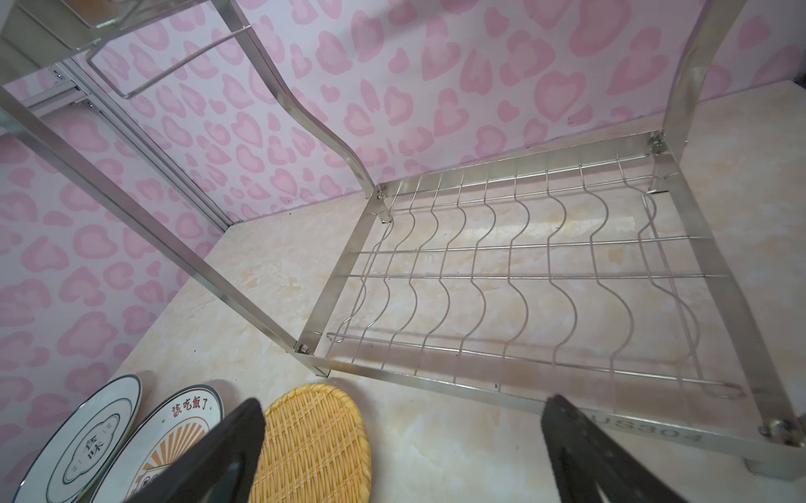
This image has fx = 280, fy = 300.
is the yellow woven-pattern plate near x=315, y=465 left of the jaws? Yes.
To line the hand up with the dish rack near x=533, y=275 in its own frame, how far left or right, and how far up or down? The gripper should go 6.1 inches right and 3.2 inches down.
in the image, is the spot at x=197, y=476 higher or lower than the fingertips In the image, the spot at x=197, y=476 appears lower than the fingertips.
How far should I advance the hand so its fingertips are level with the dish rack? 8.8 inches along the approach axis.
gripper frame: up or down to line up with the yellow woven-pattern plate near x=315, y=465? Go down.
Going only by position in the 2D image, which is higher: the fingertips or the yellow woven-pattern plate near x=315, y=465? In the 2D image, the fingertips appear higher than the yellow woven-pattern plate near x=315, y=465.
